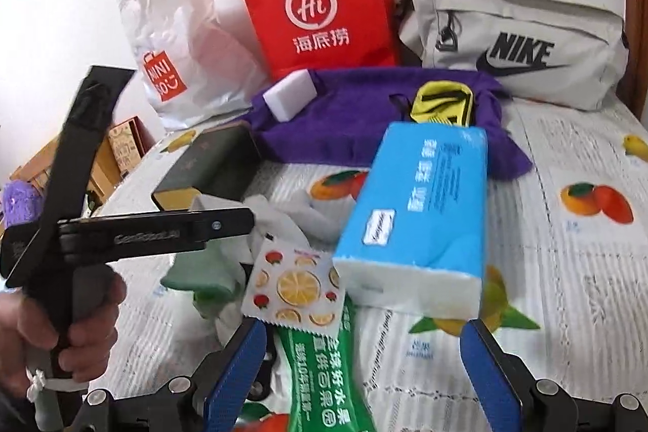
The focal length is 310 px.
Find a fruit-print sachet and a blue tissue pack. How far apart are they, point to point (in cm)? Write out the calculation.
Fruit-print sachet: at (296, 283), depth ≈ 20.3 cm
Blue tissue pack: at (418, 214), depth ≈ 18.6 cm
Offset across the image ≈ 9.0 cm
Depth offset = 20.3 - 18.6 = 1.7 cm
Distance = √(offset across the image² + depth offset²) = √(9.0² + 1.7²) = 9.2 cm
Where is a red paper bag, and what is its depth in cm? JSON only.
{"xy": [317, 2], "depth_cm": 38.0}
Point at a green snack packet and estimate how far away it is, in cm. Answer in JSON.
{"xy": [332, 408], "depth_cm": 16.8}
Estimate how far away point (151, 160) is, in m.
0.477
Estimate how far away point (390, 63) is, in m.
0.454
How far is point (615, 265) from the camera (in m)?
0.195
